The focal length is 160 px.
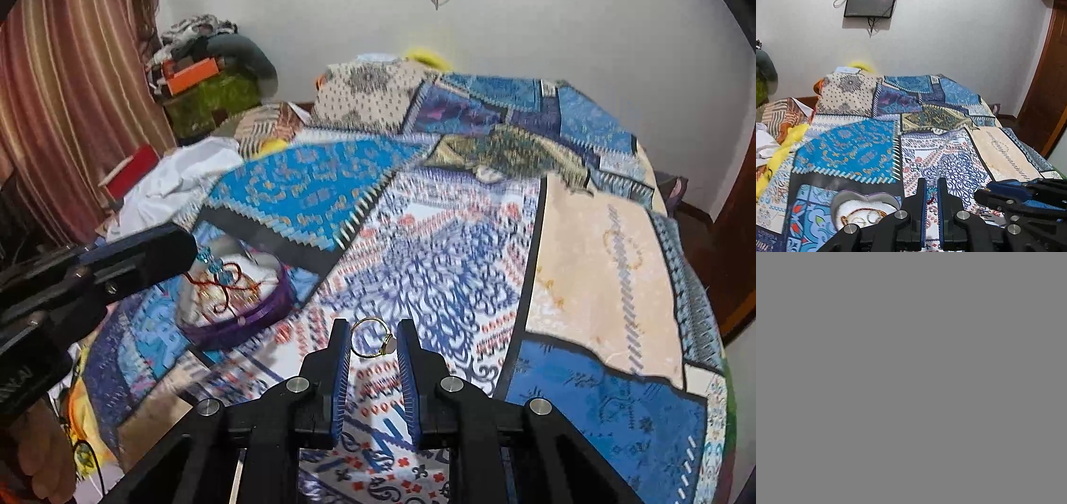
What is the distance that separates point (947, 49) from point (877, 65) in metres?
0.686

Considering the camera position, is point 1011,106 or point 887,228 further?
point 1011,106

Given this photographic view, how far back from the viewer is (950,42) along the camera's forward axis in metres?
1.430

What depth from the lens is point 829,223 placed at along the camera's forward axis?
19.2cm

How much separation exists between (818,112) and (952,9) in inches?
56.75

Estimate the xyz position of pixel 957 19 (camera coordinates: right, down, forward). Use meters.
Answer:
(0.406, -1.048, 1.299)

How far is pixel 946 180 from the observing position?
0.248 m

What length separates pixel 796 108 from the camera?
80.1 centimetres

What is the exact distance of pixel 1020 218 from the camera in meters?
0.095

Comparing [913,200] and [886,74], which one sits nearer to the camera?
[913,200]

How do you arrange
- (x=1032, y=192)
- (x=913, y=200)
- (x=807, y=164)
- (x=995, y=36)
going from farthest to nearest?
(x=995, y=36)
(x=807, y=164)
(x=1032, y=192)
(x=913, y=200)

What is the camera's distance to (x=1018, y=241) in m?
0.046

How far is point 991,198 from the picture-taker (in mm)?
144

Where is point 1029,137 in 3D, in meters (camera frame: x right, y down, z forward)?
(1.523, 0.119, 1.724)

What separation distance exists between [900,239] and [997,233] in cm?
4.6

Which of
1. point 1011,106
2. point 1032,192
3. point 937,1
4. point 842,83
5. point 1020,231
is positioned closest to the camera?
point 1020,231

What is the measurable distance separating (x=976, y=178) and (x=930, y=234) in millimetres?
134

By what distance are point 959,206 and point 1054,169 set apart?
0.445 metres

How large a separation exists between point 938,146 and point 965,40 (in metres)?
1.484

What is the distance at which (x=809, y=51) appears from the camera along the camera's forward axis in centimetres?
118.2

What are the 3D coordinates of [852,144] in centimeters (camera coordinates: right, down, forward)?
(-13.2, 3.7, 34.7)

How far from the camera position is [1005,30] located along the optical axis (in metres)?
1.399

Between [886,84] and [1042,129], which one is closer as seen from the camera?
[886,84]
